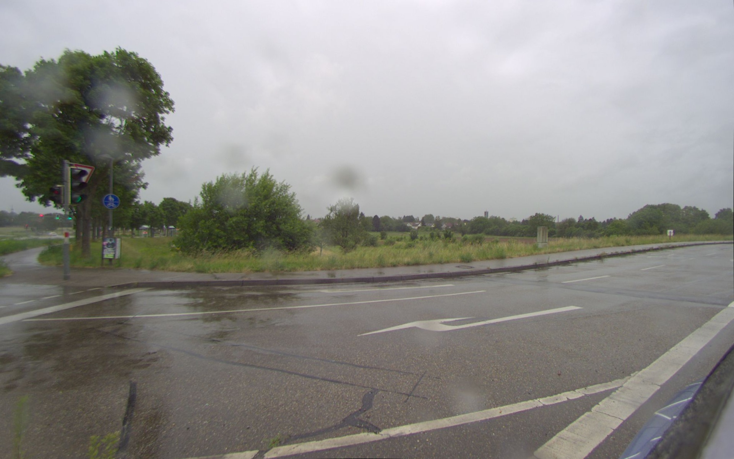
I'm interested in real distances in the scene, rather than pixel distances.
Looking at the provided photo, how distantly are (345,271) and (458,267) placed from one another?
4.25 m

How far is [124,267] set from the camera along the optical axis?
1549 cm

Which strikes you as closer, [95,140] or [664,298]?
[664,298]

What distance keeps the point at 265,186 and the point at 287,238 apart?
3421mm

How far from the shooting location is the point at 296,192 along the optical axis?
23.3 meters

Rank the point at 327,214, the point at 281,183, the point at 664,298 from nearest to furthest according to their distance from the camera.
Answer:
the point at 664,298, the point at 281,183, the point at 327,214

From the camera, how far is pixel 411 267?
14.3m

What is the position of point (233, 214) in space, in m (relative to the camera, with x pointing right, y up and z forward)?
(-7.25, 0.58, 21.31)

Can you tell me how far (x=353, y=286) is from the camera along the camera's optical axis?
10.6 metres

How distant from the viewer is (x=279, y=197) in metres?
23.2

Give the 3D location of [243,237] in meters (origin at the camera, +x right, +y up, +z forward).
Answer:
(-6.50, -0.63, 20.78)

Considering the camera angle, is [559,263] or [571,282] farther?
[559,263]

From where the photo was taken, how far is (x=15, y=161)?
54.4 ft

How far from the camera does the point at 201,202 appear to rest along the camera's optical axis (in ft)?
78.9

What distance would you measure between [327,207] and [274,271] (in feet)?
117

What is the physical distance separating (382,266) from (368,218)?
115 feet

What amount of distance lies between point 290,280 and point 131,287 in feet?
14.9

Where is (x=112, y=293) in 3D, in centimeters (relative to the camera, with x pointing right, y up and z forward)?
(-635, -167, 965)

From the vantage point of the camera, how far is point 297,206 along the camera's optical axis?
26.0 metres

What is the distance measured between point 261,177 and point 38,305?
703 inches

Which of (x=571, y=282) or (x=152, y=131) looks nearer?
(x=571, y=282)

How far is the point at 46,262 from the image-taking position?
17.9 m

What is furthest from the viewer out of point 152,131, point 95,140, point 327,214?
point 327,214
